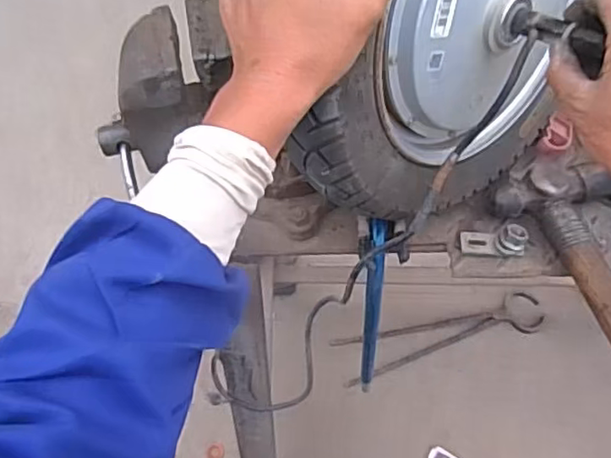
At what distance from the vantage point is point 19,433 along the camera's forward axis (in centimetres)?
27.5

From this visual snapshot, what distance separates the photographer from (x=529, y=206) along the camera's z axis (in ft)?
2.008

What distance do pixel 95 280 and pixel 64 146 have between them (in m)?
1.365

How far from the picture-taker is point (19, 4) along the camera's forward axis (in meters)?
1.800

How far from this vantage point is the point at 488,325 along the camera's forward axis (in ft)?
4.542

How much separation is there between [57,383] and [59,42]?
1615 mm

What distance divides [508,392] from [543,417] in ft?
0.269

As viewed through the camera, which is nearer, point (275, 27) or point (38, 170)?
point (275, 27)

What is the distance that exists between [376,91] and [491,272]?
246mm

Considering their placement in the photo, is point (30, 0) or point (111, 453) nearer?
point (111, 453)

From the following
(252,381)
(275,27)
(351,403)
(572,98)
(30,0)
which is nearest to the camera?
(275,27)

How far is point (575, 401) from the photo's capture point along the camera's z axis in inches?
50.06

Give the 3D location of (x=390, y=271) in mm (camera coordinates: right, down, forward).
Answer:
(194, 98, 1396)

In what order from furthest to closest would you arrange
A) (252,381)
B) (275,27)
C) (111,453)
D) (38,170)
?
1. (38,170)
2. (252,381)
3. (275,27)
4. (111,453)

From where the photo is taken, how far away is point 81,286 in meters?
0.311

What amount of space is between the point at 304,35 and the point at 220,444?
3.586 feet

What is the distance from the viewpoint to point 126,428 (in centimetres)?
29.9

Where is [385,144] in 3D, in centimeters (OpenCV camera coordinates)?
(6.5, -6.8, 48.9)

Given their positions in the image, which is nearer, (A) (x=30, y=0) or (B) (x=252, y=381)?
(B) (x=252, y=381)

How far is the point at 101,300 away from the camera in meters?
0.307

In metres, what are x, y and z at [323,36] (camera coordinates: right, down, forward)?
(0.011, -0.115, 0.361)

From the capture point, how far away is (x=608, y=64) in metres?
0.405

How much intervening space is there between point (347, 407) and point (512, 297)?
1.495 feet
